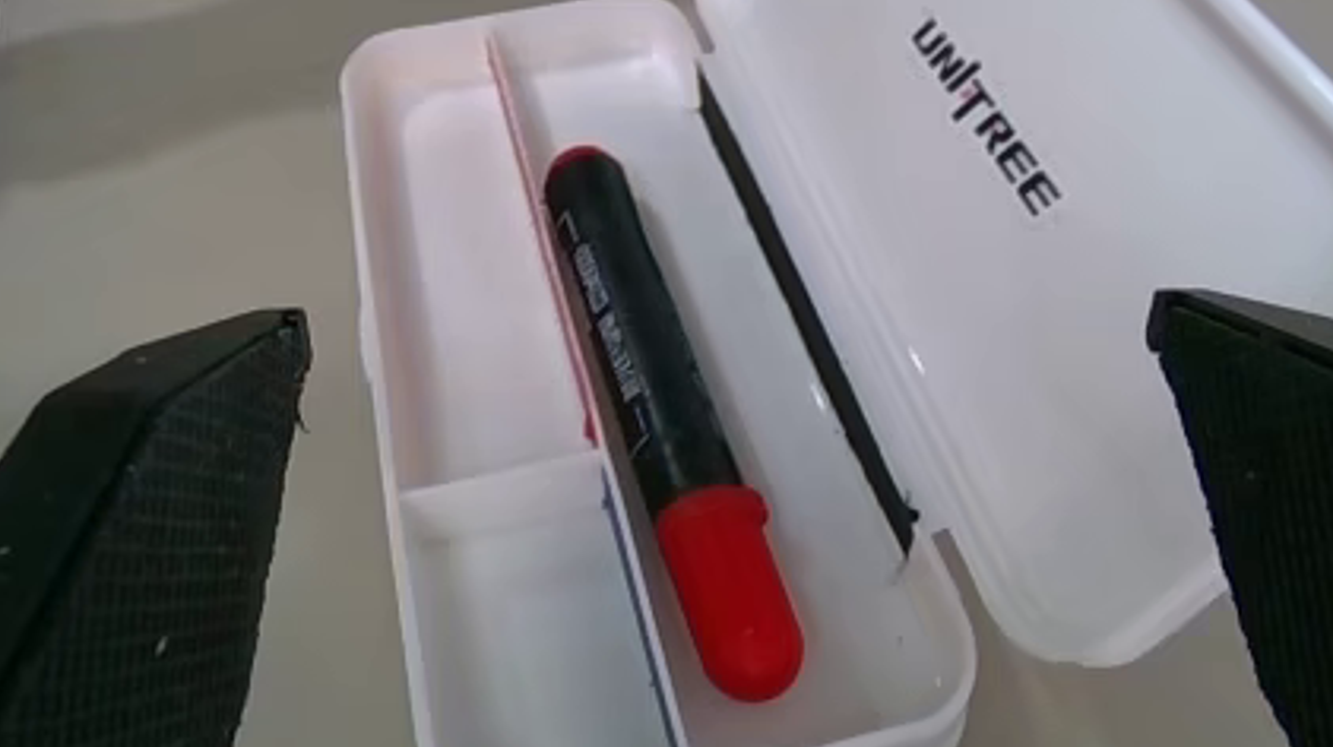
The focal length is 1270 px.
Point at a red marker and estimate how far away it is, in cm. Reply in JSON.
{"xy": [704, 508], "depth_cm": 21.3}
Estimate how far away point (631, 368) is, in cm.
23.5
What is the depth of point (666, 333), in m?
0.24
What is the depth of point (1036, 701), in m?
0.20
